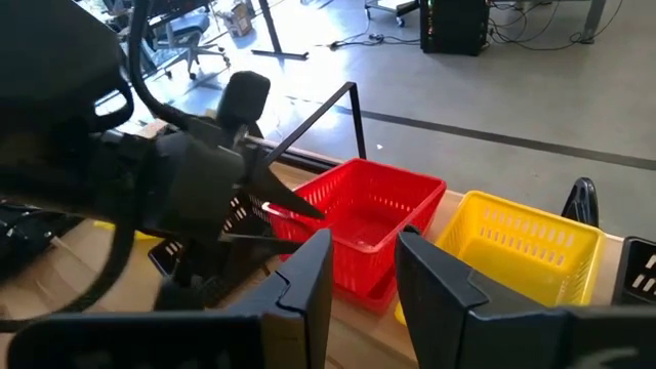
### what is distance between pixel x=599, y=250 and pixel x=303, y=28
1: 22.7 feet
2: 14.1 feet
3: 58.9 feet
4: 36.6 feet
2

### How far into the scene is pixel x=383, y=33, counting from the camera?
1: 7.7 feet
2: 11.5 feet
2

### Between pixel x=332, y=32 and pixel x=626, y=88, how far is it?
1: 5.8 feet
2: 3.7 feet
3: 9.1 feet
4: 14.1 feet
3

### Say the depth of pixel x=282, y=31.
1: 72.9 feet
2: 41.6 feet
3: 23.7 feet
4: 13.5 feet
4

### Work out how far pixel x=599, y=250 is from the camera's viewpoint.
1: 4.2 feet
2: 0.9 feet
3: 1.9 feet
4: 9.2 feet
2

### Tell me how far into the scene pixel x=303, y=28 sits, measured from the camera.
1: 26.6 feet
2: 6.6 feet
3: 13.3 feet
3

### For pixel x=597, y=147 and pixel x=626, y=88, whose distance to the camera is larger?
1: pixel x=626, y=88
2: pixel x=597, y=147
1

